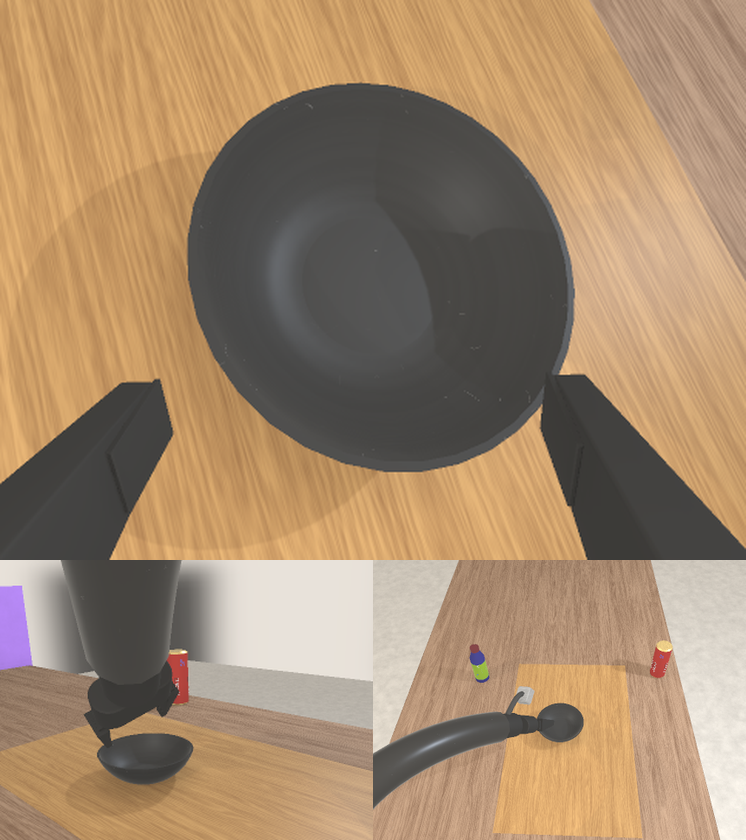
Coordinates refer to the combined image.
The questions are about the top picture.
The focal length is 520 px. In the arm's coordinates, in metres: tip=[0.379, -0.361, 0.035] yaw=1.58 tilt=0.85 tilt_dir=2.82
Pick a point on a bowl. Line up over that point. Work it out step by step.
Bowl: at (380, 276)
Where the gripper would land if it went straight down: (298, 421)
Error right in the image ~ 0.038 m
Error up in the image ~ 0.061 m
Image right, in the arm's axes = (cos(yaw), sin(yaw)) = (cos(1.58), sin(1.58)) = (-0.009, 1.000)
Image up, in the arm's axes = (-sin(yaw), cos(yaw)) = (-1.000, -0.009)
Move = error right * image right + error up * image up = 0.038 * (-0.009, 1.000) + 0.061 * (-1.000, -0.009) = (-0.061, 0.037) m
Goal = tip + move = (0.379, -0.361) + (-0.061, 0.037) = (0.318, -0.324) m
Length of the move = sqrt((-0.061)**2 + 0.037**2) = 0.071 m
Lined up already (within 0.02 m)? 0.071 >= 0.02, so no
